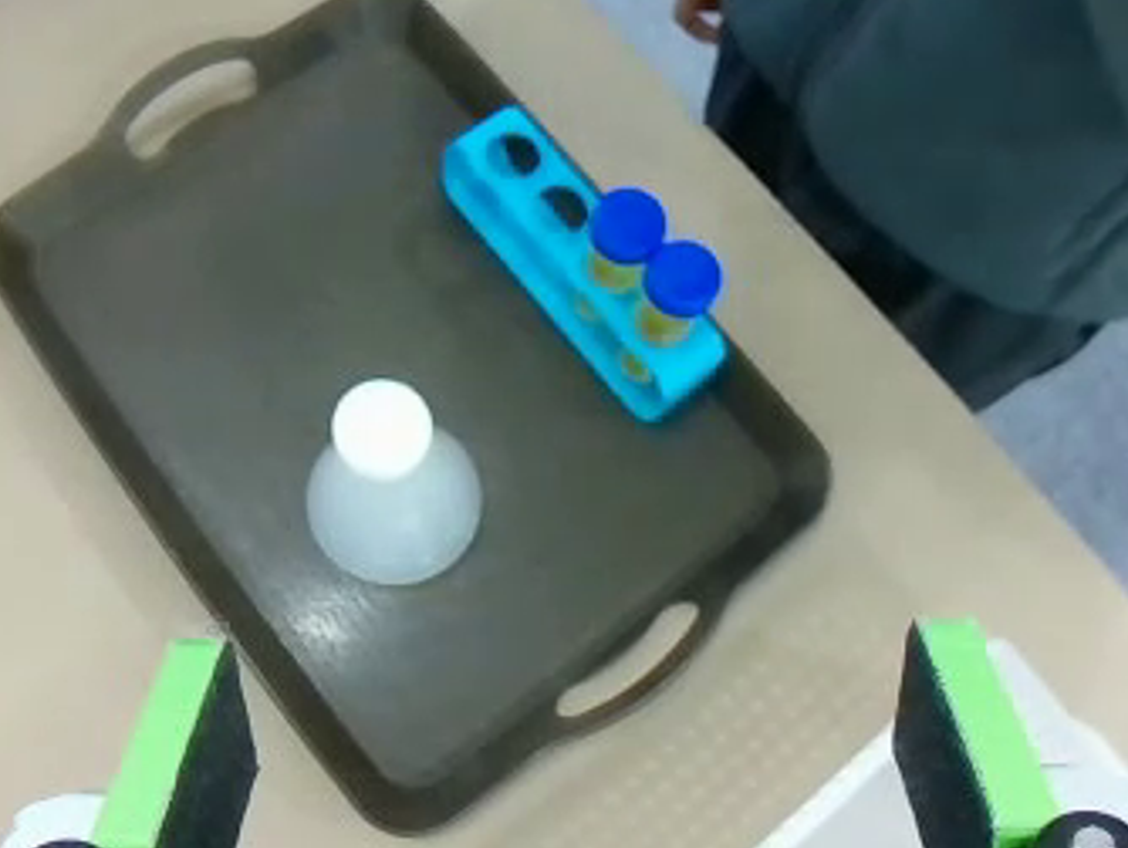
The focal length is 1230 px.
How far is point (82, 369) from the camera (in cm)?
60.3
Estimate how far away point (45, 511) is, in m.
0.58
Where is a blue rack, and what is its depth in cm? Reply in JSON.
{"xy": [511, 184], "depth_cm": 60.3}
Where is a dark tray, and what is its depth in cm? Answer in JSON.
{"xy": [211, 285], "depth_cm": 63.0}
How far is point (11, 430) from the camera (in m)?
0.59
